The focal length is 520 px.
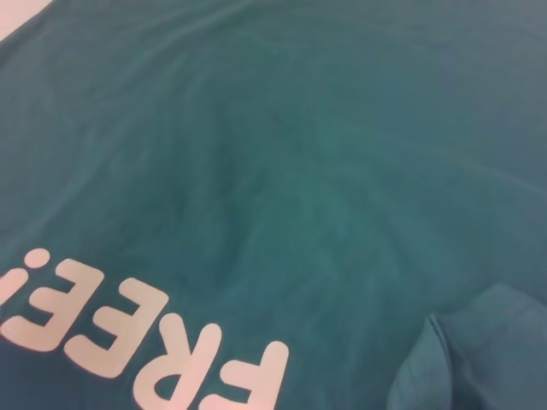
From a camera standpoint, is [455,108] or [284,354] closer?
[284,354]

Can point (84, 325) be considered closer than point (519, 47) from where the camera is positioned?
Yes

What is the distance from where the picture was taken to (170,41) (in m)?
0.462

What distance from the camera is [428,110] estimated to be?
1.263 ft

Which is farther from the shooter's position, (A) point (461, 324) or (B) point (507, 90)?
(B) point (507, 90)

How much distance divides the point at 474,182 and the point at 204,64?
23.7 cm

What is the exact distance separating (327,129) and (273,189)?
2.79 inches

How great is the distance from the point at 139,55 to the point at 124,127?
0.099 metres

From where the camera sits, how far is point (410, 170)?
0.344 meters

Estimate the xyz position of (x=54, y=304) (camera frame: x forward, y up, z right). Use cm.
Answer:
(28.6, -5.2, -12.2)

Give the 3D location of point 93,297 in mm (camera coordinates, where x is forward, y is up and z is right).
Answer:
(287, -49, -102)

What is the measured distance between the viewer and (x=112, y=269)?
0.299 m

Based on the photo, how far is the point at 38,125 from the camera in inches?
15.27

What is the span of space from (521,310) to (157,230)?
20.8 cm

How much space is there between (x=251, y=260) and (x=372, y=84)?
0.192 meters

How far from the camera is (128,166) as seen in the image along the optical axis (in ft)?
1.157

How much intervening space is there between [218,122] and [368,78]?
127 mm

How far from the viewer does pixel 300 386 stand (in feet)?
0.821

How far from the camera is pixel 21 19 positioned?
497mm

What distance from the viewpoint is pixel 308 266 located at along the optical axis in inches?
11.58

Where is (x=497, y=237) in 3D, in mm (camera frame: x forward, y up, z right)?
(305, -17, 128)
